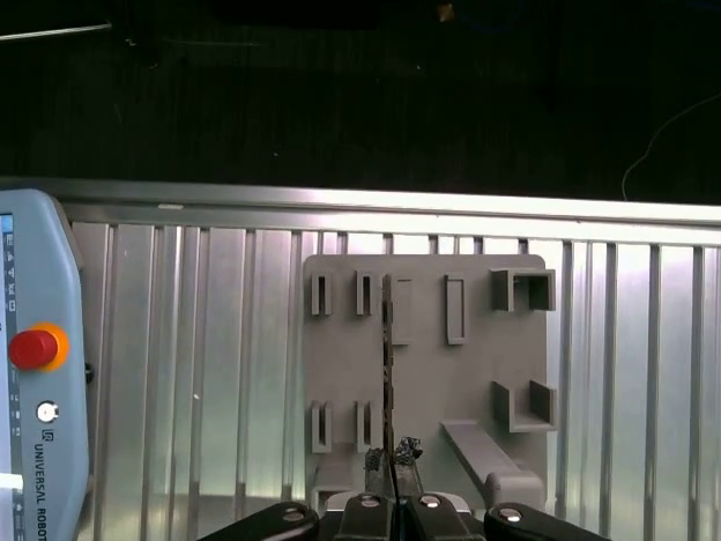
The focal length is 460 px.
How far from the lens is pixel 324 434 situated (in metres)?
0.374

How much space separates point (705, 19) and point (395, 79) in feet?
2.832

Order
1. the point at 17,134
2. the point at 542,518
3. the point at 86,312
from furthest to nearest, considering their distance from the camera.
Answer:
the point at 17,134
the point at 86,312
the point at 542,518

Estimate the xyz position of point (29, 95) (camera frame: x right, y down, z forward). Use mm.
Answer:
(-838, -443, 1151)

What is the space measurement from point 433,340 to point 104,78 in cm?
118.3

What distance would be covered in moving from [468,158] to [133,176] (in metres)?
0.855

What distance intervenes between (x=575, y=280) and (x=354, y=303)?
0.648 ft

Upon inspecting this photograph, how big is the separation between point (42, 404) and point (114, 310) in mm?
88

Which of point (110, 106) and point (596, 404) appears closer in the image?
point (596, 404)

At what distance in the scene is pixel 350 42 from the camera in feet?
3.912

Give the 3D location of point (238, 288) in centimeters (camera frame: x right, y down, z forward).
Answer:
(-10.5, 1.5, 39.4)

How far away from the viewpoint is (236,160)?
1160mm

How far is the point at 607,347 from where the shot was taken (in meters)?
0.402

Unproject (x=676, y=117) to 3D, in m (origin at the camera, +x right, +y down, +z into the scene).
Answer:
(0.851, -0.413, 1.225)

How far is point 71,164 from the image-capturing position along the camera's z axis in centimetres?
114.8

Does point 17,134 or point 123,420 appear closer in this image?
point 123,420

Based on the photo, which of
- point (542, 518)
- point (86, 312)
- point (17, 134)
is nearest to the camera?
point (542, 518)

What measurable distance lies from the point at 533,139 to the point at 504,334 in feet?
3.159

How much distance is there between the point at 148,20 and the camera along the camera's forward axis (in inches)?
45.80

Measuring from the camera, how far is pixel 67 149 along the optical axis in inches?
45.24

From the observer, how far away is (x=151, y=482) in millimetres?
387

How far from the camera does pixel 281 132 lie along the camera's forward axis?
1170 millimetres
